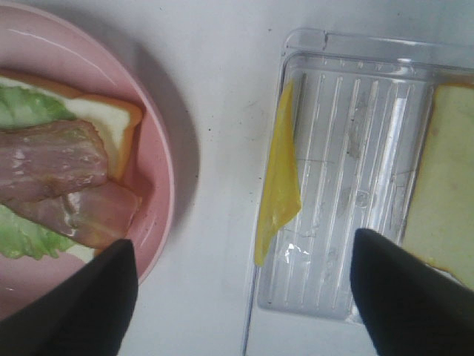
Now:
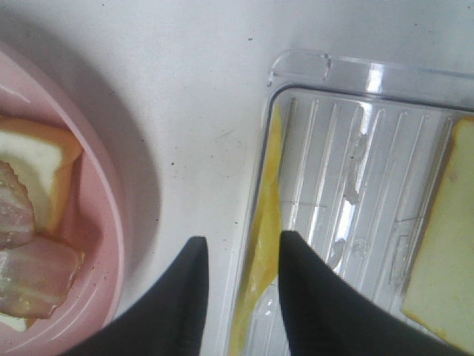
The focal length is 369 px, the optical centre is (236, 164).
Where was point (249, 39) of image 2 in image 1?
[269, 30]
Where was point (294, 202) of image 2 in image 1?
[307, 160]
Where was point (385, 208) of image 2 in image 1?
[383, 164]
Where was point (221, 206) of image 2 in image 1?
[248, 164]
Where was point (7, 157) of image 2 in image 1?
[90, 119]
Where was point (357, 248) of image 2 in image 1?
[361, 198]
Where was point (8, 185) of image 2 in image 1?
[90, 138]
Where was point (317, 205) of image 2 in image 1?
[326, 162]
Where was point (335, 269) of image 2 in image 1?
[343, 216]
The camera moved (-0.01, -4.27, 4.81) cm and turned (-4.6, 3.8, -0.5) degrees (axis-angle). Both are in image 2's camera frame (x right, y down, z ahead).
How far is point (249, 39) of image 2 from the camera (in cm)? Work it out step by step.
Match in image 1: (269, 30)
Lens distortion: small
Corrected for the turn = (269, 30) rotated by (4.6, -3.8, 0.5) degrees = (246, -4)
Disparity in y = -4 − 39 = -43 px
Pixels from centre = -4 − 164 = -168 px
Depth = (focal length × move down − pixels from centre × move ahead) / disparity = (369 × (-4.27) − (-168) × 4.81) / (-43) = (-1575.63 − (-808.08)) / (-43) = -767.55 / (-43) = 17.8 cm
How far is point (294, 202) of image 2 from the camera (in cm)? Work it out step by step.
Match in image 1: (307, 160)
Lens distortion: small
Corrected for the turn = (307, 160) rotated by (4.6, -3.8, 0.5) degrees = (282, 131)
Disparity in y = 131 − 202 = -71 px
Pixels from centre = 131 − 164 = -33 px
Depth = (focal length × move down − pixels from centre × move ahead) / disparity = (369 × (-4.27) − (-33) × 4.81) / (-71) = (-1575.63 − (-158.73)) / (-71) = -1416.9 / (-71) = 20.0 cm
